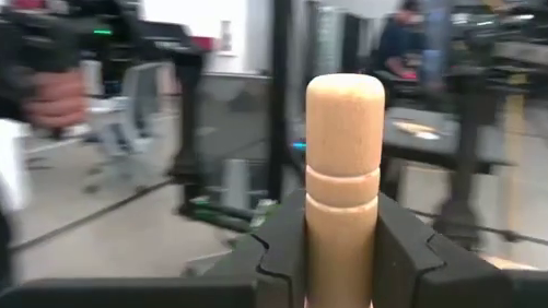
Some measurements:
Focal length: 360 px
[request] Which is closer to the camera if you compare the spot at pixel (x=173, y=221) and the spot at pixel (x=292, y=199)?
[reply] The spot at pixel (x=292, y=199)
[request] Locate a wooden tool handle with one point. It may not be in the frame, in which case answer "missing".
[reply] (x=342, y=208)
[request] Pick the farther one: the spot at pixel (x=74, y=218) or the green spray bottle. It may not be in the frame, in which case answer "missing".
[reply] missing
